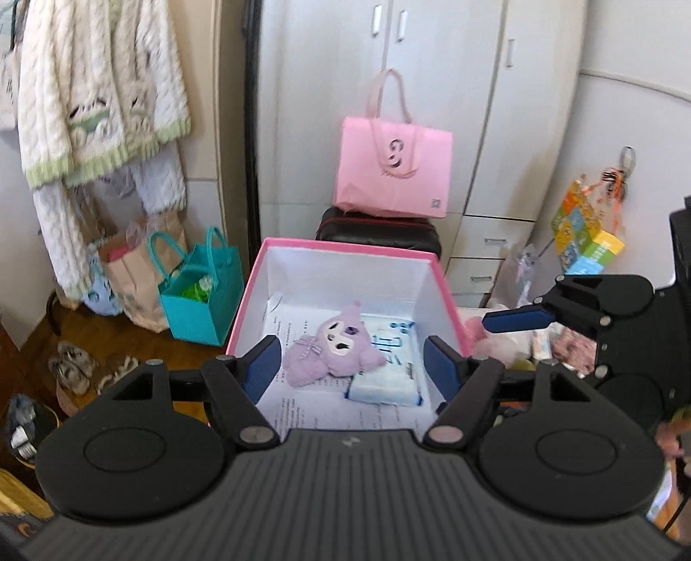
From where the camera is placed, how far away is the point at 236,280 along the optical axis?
3.487ft

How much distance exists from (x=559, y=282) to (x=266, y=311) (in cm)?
34.0

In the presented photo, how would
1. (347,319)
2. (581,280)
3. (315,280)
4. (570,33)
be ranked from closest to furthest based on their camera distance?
(581,280), (347,319), (315,280), (570,33)

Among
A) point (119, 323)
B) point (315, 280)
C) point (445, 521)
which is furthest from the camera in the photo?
point (119, 323)

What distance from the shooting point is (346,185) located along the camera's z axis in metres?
0.862

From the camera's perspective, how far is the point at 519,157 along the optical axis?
0.976 m

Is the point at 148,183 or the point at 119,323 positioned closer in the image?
the point at 148,183

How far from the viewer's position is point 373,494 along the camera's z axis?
0.044 m

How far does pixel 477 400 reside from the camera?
0.246 feet

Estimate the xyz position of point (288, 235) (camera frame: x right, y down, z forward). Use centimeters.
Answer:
(-20.7, -10.6, 110.3)

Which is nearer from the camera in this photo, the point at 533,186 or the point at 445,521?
the point at 445,521

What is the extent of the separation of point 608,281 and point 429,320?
8.66 inches

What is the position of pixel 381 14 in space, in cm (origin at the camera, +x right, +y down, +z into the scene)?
(9.3, -70.2, 69.1)

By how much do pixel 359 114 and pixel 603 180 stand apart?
2.503ft

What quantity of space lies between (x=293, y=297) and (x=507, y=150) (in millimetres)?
928

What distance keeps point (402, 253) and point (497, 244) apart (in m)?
0.977

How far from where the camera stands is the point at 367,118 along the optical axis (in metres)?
0.840

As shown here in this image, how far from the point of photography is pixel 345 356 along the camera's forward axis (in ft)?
1.076

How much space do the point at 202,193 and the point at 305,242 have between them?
90.2 centimetres

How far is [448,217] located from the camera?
3.635 feet

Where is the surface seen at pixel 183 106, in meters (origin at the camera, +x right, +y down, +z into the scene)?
(-0.494, -0.481, 0.790)

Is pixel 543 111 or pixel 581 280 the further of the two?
pixel 543 111

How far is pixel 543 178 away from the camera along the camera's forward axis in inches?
40.56
